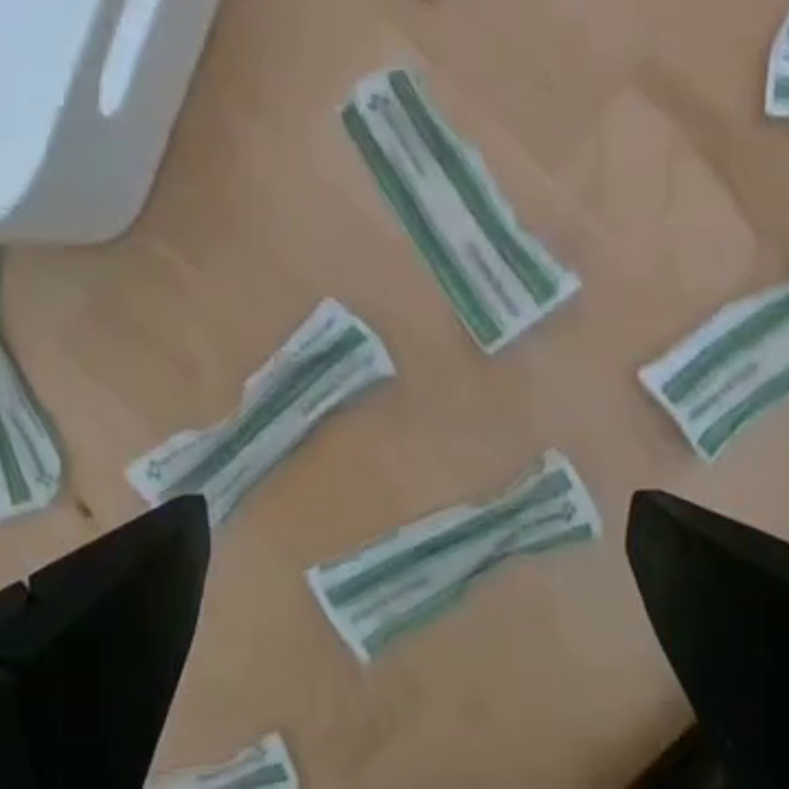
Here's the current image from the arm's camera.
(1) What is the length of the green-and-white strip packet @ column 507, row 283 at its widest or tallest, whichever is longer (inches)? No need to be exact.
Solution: 3 inches
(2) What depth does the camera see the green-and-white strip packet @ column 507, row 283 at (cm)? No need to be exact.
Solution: 21 centimetres
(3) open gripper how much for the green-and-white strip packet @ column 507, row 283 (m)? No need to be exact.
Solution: 0.03 metres
